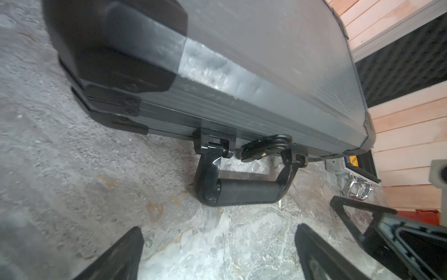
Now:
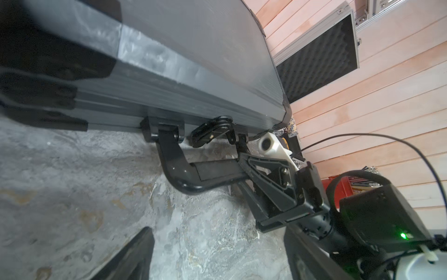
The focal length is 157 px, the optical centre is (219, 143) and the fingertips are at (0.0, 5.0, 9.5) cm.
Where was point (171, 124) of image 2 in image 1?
[222, 137]
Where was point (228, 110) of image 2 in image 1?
[289, 129]
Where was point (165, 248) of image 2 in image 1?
[211, 250]
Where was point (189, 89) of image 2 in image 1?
[247, 105]
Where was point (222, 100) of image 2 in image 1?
[284, 119]
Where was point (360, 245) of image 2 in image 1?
out of view
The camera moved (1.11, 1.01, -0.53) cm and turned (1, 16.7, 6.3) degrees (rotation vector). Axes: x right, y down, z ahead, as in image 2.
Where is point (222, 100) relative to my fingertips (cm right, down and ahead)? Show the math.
Match in image 1: (284, 119)
Lens distortion: small, but non-square pixels can throw off triangulation
Depth ≈ 13.0 cm
Right of the camera ≈ 0.2 cm
Down from the camera ≈ -3.3 cm
From the fingertips = (right, down, depth) - fingertips = (0.2, -3.3, 13.0) - (0.0, 5.0, 9.5) = (0.2, -8.3, 3.5) cm
Between the fingers? no
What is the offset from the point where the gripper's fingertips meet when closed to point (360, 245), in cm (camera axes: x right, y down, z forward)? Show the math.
Match in image 1: out of view, so can't triangulate
Depth ≈ 18.1 cm
Right of the camera ≈ 16.4 cm
Down from the camera ≈ 11.1 cm
From the fingertips = (right, down, depth) - fingertips = (16.4, 11.1, 18.1) - (0.0, 5.0, 9.5) = (16.4, 6.1, 8.6) cm
Between the fingers? no
